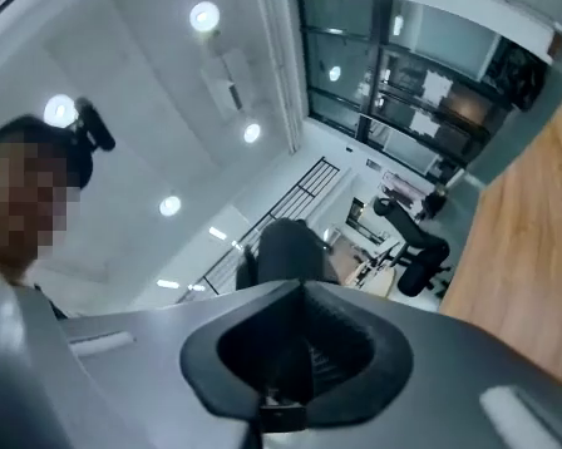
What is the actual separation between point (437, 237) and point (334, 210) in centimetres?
409.9

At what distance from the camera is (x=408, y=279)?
1442 mm

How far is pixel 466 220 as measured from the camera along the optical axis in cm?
195.6

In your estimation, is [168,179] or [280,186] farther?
[280,186]

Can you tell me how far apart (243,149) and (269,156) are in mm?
917

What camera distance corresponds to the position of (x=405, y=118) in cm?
284.0

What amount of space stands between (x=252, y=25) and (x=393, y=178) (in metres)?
4.724

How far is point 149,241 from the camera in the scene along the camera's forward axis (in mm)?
5121

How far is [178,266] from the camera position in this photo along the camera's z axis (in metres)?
5.896

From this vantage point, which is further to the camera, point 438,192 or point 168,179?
point 168,179

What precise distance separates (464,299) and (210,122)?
16.993 feet

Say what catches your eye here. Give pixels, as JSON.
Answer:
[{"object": "case", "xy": [285, 252]}]

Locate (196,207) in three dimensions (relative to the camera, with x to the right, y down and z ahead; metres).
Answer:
(-2.557, -0.453, 5.567)

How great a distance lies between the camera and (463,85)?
1.572 metres

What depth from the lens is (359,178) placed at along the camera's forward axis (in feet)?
16.367

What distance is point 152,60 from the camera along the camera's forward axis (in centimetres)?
238.6

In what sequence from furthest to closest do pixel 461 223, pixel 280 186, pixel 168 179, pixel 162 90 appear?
pixel 280 186, pixel 168 179, pixel 162 90, pixel 461 223

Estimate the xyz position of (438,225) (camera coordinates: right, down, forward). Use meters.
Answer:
(2.898, 0.122, 2.857)
